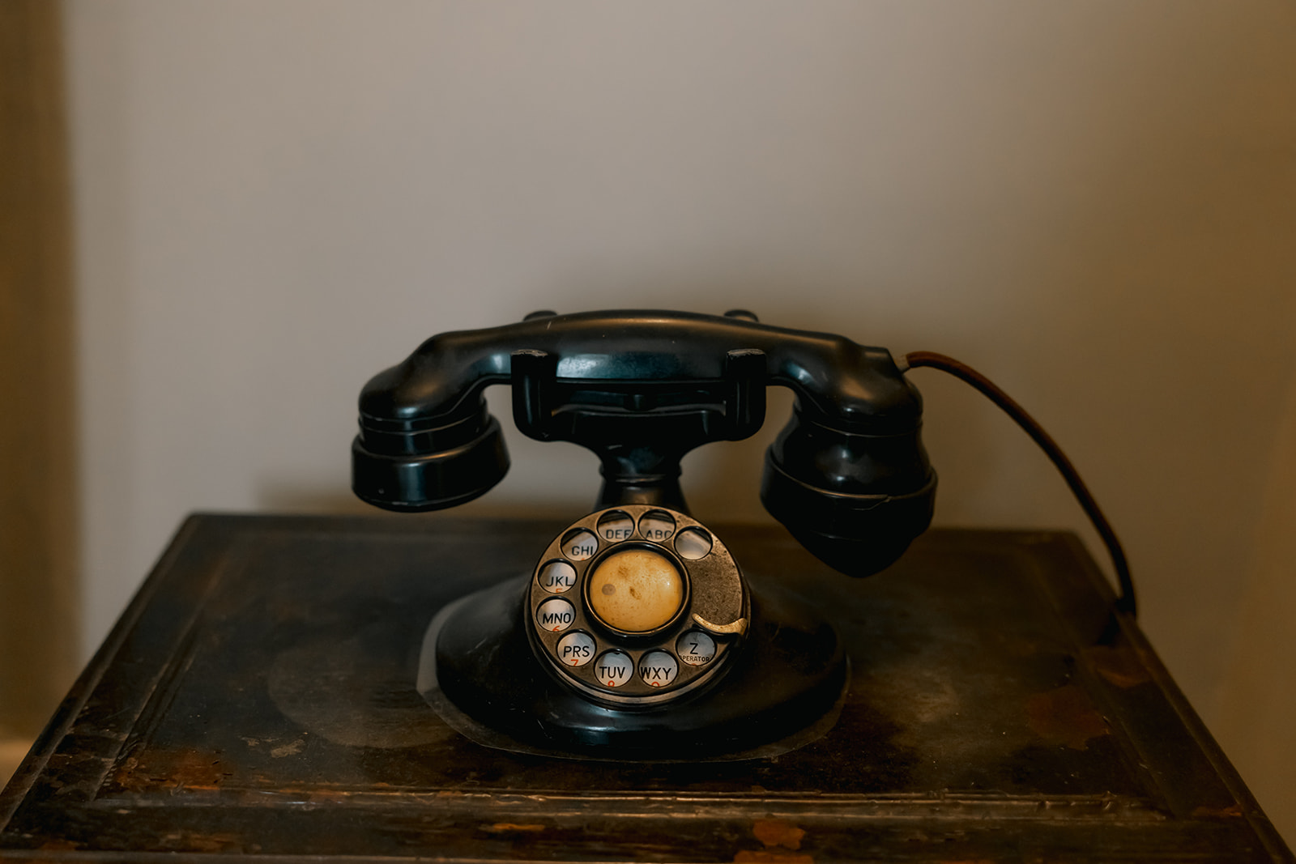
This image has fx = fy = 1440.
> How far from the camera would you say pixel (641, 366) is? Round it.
49 centimetres
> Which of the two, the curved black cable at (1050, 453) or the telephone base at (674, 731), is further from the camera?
the curved black cable
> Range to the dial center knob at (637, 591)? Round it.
49 centimetres
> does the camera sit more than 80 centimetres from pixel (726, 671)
no
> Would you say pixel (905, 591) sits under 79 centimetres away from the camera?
yes
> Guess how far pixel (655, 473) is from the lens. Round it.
52 centimetres
